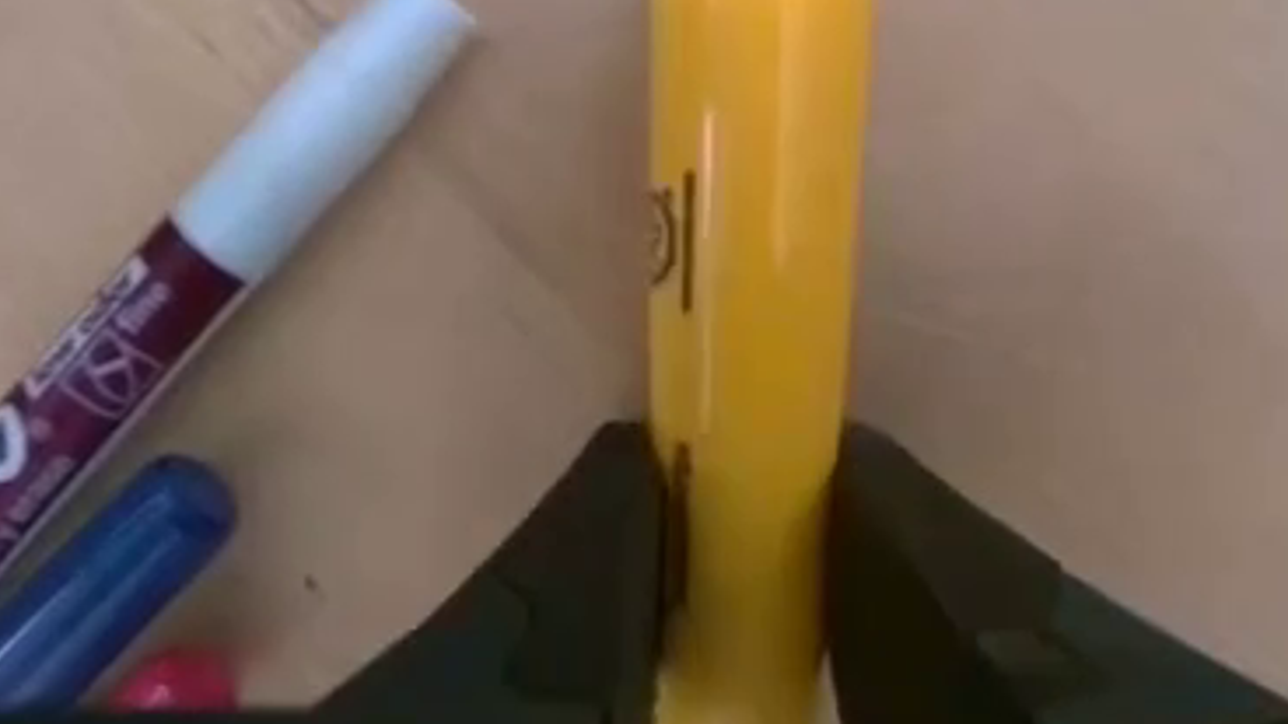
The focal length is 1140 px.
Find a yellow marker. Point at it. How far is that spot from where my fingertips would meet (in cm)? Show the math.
Where the fingertips would meet: pixel (754, 504), depth ≈ 10.9 cm
Yellow marker: pixel (761, 12), depth ≈ 8.6 cm
Forward = object depth − fingertip depth = 8.6 − 10.9 = -2.3 cm
Right of the fingertips ≈ -0.2 cm
Down from the fingertips ≈ -4.1 cm
Total distance = √(forward² + right² + down²) = √((-2.3)² + (-0.2)² + (-4.1)²) = 4.7 cm
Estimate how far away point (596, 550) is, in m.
0.077
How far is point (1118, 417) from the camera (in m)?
0.121
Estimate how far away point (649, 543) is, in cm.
8.2
